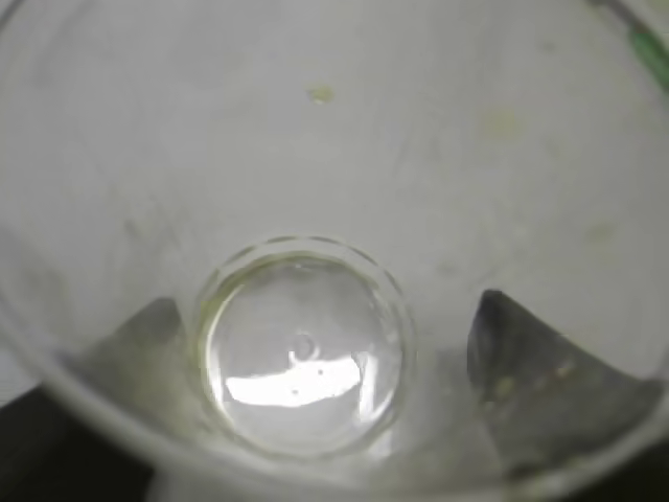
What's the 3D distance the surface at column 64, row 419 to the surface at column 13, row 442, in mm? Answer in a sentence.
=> It's about 7 mm.
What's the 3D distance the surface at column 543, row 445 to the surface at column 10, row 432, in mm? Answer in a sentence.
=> It's about 85 mm.
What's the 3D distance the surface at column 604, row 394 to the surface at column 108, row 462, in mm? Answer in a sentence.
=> It's about 79 mm.
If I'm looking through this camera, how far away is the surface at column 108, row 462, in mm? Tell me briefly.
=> 82 mm from the camera.
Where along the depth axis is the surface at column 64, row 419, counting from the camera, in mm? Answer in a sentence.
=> The surface at column 64, row 419 sits about 71 mm away.
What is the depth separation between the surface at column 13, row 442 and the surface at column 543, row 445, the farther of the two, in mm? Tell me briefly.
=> 29 mm.
